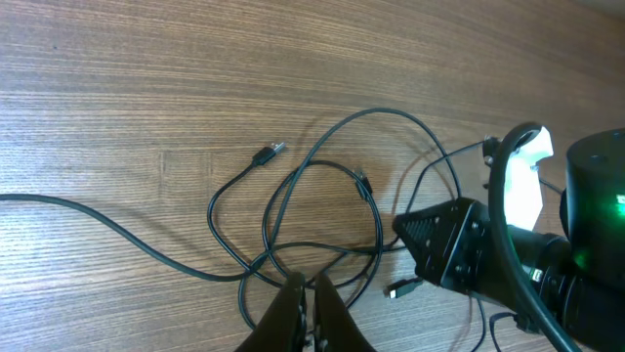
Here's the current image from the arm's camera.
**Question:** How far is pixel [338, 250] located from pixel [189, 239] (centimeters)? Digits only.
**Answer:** 13.2

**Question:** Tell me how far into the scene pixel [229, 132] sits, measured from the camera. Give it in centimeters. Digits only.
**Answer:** 27.3

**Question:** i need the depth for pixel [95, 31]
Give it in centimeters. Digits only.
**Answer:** 24.3

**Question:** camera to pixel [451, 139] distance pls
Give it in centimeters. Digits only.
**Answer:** 37.8

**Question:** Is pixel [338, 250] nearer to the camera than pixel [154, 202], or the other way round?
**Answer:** pixel [154, 202]

